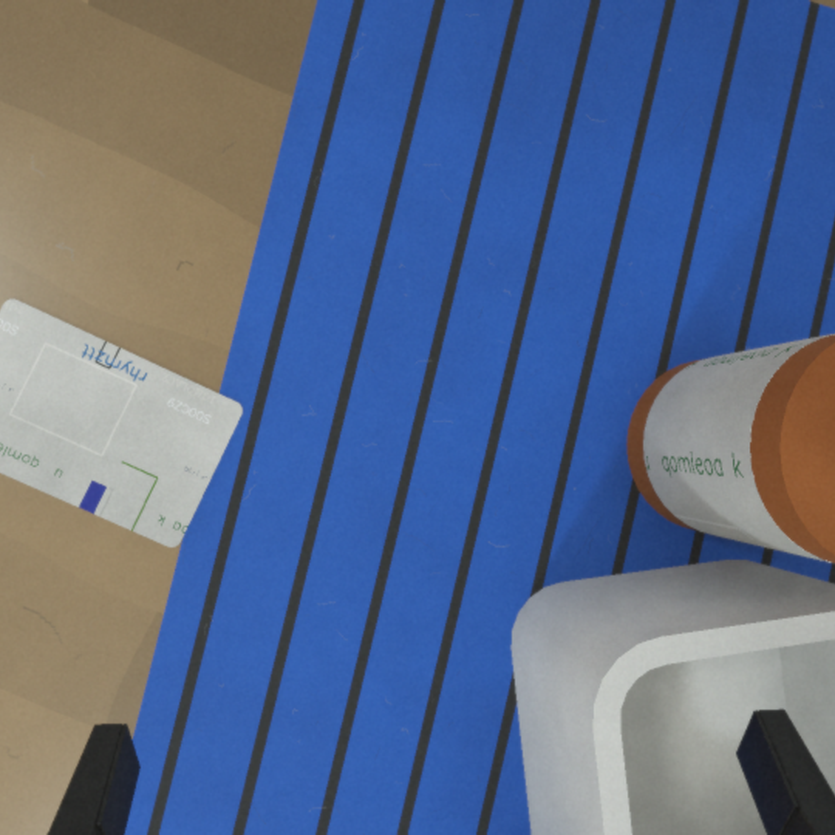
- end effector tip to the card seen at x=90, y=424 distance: 19.0 cm
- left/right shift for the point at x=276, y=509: Left: 4.6 cm
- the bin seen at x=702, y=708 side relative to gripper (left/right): Right
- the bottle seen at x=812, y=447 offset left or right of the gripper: Right: 9.5 cm
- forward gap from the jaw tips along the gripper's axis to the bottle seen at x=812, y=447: 7.8 cm
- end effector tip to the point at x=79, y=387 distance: 19.6 cm
